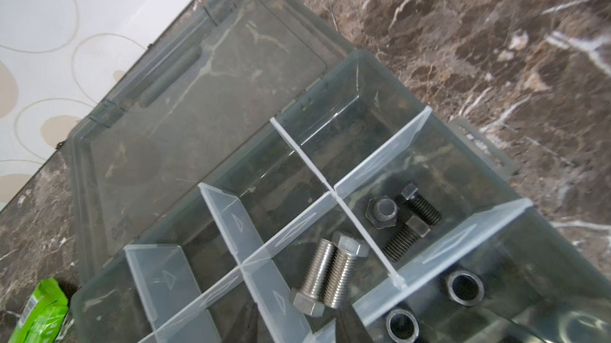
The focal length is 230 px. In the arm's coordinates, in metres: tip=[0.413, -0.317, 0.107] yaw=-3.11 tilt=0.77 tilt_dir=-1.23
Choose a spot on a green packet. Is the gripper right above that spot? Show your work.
Green packet: at (34, 330)
Where the gripper would land: (325, 288)
Error right in the image ≈ -0.301 m
Error up in the image ≈ -0.047 m
Image right, in the arm's axes = (cos(yaw), sin(yaw)) = (cos(-3.11), sin(-3.11)) = (-1.000, -0.032)
Image up, in the arm's axes = (-sin(yaw), cos(yaw)) = (0.032, -1.000)
Move = error right · image right + error up · image up = -0.301 · (-1.000, -0.032) + (-0.047) · (0.032, -1.000) = (0.299, 0.057) m
New position = tip + move = (0.413, -0.317) + (0.299, 0.057) = (0.712, -0.260) m
Distance to move = √(0.299² + 0.057²) = 0.304 m
Lined up (within 0.02 m)? 0.304 ≥ 0.02, so no
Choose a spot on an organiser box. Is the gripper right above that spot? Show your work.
Organiser box: at (365, 74)
Where the gripper would land: (325, 288)
Error right in the image ≈ 0.040 m
Error up in the image ≈ 0.143 m
Image right, in the arm's axes = (cos(yaw), sin(yaw)) = (cos(-3.11), sin(-3.11)) = (-1.000, -0.032)
Image up, in the arm's axes = (-sin(yaw), cos(yaw)) = (0.032, -1.000)
Move = error right · image right + error up · image up = 0.040 · (-1.000, -0.032) + 0.143 · (0.032, -1.000) = (-0.035, -0.144) m
New position = tip + move = (0.413, -0.317) + (-0.035, -0.144) = (0.378, -0.461) m
Distance to move = √((-0.035)² + (-0.144)²) = 0.148 m
Lined up (within 0.02 m)? 0.148 ≥ 0.02, so no
